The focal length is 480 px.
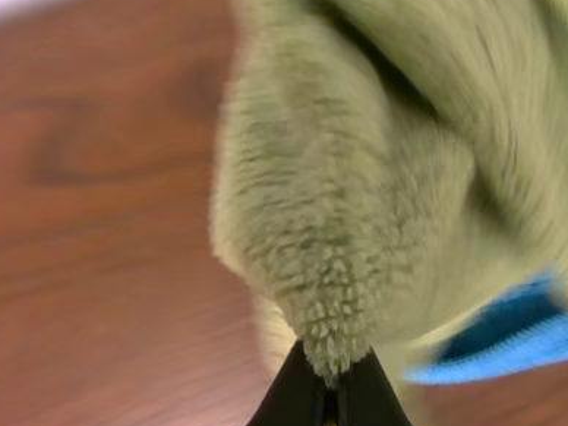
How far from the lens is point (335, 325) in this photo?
0.284ft

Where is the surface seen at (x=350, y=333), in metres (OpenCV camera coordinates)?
(0.012, 0.022, 0.086)

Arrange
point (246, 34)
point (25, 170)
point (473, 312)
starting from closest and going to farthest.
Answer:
point (473, 312), point (246, 34), point (25, 170)

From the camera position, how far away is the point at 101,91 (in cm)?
27.3

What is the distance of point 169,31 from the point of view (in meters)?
0.267

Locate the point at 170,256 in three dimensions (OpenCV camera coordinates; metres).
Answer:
(-0.060, 0.023, 0.263)

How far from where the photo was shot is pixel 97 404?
26.8cm

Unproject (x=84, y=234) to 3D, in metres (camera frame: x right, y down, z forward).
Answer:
(-0.108, 0.012, 0.272)

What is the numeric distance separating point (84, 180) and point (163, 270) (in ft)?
0.220

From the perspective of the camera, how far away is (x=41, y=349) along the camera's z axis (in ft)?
0.901

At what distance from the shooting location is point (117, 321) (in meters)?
0.268

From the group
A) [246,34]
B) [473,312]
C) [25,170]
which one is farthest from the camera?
[25,170]

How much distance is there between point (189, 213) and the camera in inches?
10.32

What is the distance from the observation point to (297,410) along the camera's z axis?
6.6 centimetres

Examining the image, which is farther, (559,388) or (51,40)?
(51,40)

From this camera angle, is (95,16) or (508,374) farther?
(95,16)

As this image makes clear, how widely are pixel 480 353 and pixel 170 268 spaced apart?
16.4cm

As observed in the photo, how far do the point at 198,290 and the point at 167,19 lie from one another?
15.0 cm

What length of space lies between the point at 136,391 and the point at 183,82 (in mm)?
168

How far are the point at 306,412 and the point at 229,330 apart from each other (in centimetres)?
19.7

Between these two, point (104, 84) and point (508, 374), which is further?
point (104, 84)

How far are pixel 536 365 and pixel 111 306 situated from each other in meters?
0.224

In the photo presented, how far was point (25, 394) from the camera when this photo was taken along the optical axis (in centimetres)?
27.6
